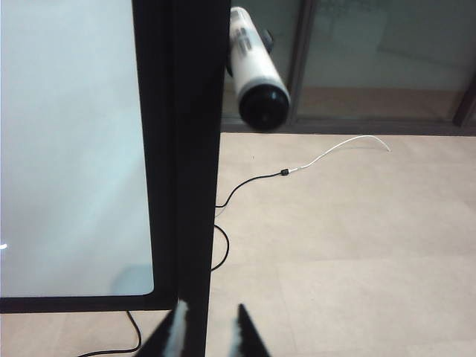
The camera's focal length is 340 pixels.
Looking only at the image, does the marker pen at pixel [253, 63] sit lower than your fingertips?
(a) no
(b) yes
(a)
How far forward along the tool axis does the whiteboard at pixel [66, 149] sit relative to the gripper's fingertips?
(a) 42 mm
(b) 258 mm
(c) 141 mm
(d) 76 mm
(d)
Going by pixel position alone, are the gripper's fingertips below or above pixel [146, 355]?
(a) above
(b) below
(a)
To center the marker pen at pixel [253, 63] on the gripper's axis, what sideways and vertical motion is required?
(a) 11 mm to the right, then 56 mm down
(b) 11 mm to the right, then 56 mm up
(b)
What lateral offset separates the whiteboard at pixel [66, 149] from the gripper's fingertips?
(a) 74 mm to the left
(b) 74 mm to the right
(a)
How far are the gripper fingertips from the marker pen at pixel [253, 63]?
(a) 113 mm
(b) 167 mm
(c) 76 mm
(c)
